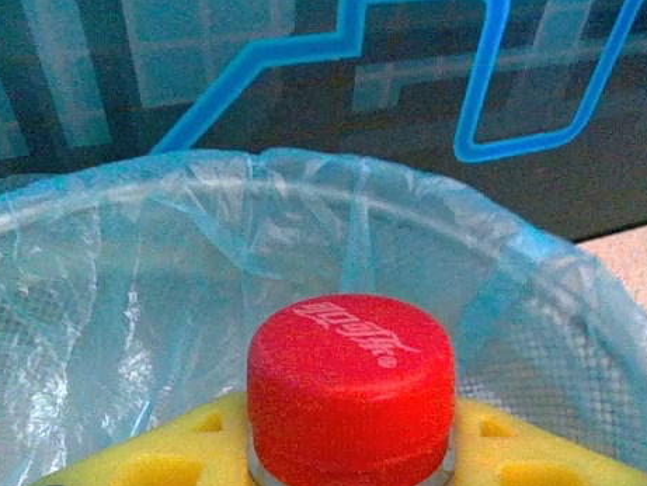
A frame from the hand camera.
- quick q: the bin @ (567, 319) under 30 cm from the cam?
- Yes.
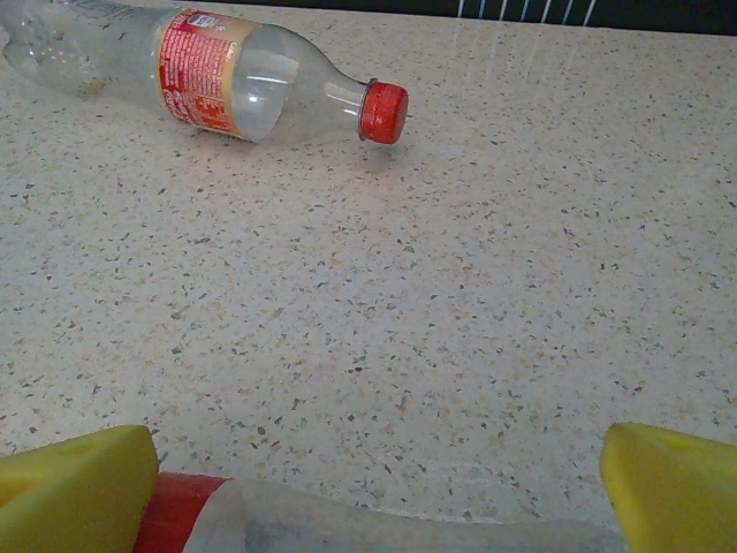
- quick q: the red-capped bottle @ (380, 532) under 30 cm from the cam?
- Yes.
